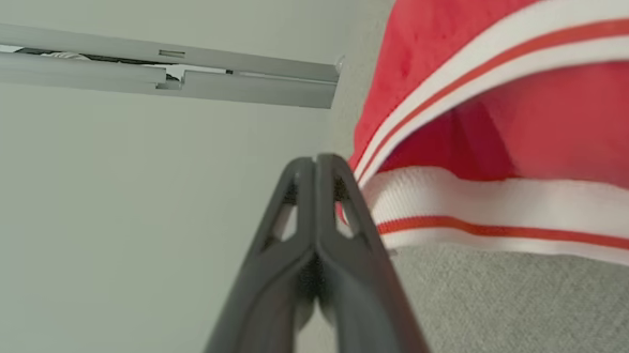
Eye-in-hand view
Input: Estimate the distance from the camera to point x=448, y=178.
Output: Its depth is about 16.1cm.
Input: Report the point-to-point distance between point x=279, y=273 and point x=551, y=303.
Output: Approximately 16.4cm.
Input: Estimate depth: point x=279, y=273.
Output: I'd say 8.1cm.
Input: Please tell me the depth of point x=551, y=303 as seen from the camera.
Output: Close to 21.0cm.
Input: Compare the depth of point x=109, y=66 and point x=530, y=128. Which is farther?
Output: The farther one is point x=109, y=66.
Input: distance camera point x=347, y=88
Output: Around 43.2cm.
